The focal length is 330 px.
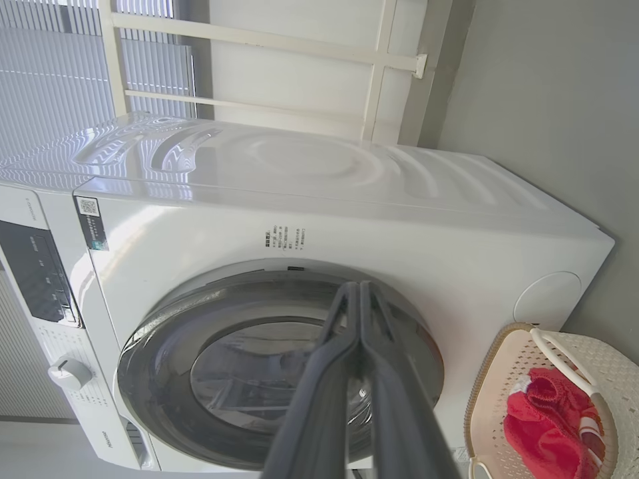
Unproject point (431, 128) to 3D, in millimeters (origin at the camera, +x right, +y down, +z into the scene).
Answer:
(334, -330, 935)

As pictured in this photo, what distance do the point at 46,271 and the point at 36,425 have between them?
76.46 inches

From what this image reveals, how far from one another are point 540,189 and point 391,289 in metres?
0.366

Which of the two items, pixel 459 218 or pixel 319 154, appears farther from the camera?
pixel 319 154

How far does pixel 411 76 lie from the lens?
983 mm

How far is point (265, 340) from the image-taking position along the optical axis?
1.490 ft

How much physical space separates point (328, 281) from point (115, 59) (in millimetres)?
950

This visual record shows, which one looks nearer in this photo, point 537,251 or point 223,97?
point 537,251

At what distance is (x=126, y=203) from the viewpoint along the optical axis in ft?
1.206

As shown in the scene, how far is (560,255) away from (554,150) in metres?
0.235

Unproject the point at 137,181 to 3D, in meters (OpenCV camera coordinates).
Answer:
(-0.217, -0.070, 0.408)

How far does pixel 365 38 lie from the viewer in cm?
94.4

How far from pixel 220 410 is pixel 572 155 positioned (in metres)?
0.699

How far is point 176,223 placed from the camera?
370mm

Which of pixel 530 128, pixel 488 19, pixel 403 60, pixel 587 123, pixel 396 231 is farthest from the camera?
pixel 403 60

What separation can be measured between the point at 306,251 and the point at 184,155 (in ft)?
0.878

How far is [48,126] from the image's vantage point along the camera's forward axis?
1058 millimetres

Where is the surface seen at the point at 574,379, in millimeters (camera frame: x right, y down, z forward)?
(279, 154, 325)

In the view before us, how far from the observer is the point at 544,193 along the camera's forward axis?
515 mm

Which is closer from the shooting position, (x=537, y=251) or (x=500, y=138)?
(x=537, y=251)

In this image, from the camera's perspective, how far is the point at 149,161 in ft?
1.535

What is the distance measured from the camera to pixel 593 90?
444 mm

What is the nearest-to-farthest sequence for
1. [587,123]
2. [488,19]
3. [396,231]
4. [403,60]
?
[396,231] < [587,123] < [488,19] < [403,60]
